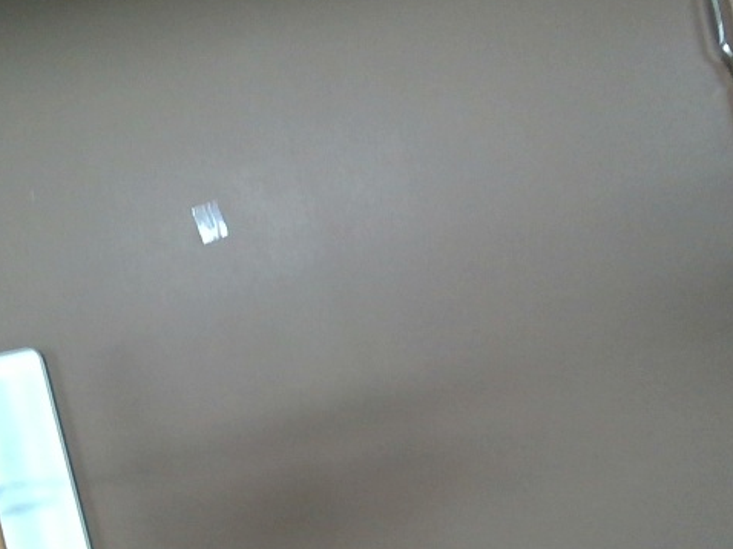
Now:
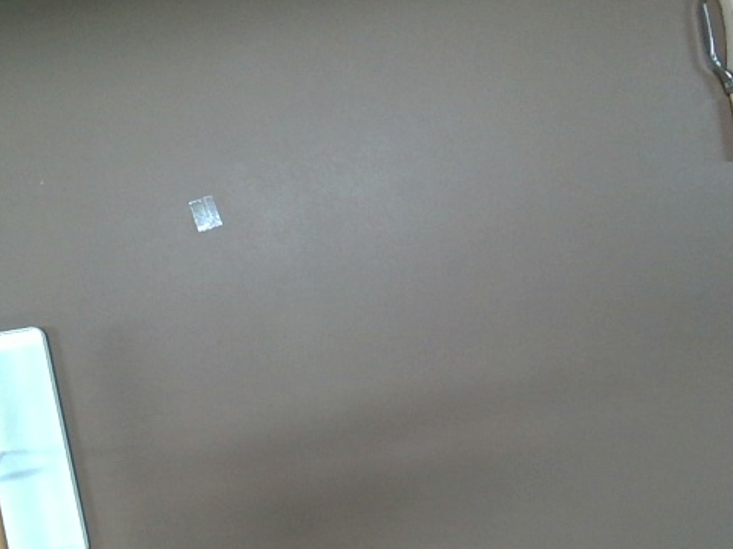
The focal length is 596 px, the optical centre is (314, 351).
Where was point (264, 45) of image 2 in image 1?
[265, 44]
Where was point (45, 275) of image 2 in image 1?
[40, 294]
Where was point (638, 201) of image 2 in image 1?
[654, 194]
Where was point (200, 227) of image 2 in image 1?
[205, 237]
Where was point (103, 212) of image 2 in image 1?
[100, 225]
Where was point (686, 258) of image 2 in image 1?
[704, 250]
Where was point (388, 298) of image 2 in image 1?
[405, 303]
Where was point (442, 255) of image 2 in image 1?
[458, 256]
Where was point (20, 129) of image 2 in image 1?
[7, 140]
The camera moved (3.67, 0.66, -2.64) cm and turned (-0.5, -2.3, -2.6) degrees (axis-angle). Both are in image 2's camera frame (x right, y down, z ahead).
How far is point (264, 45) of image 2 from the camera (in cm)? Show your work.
In image 1: (265, 44)
Lens distortion: small
With the camera's turn undone = (265, 44) rotated by (0.5, 2.3, 2.6) degrees = (303, 37)
Disparity in x = 303 - 264 = 39 px
Pixels from centre = 303 - 314 = -11 px
Depth = (focal length * move right - pixels from centre * move ahead) / disparity = (596 * 3.67 - (-11) * (-2.64)) / 39 = (2187.32 - 29.04) / 39 = 2158.28 / 39 = 55.3 cm
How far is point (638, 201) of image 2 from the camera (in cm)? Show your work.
In image 1: (654, 194)
Lens distortion: small
With the camera's turn undone = (654, 194) rotated by (0.5, 2.3, 2.6) degrees = (694, 201)
Disparity in x = 694 - 638 = 56 px
Pixels from centre = 694 - 314 = 380 px
Depth = (focal length * move right - pixels from centre * move ahead) / disparity = (596 * 3.67 - 380 * (-2.64)) / 56 = (2187.32 - (-1003.2)) / 56 = 3190.52 / 56 = 57.0 cm
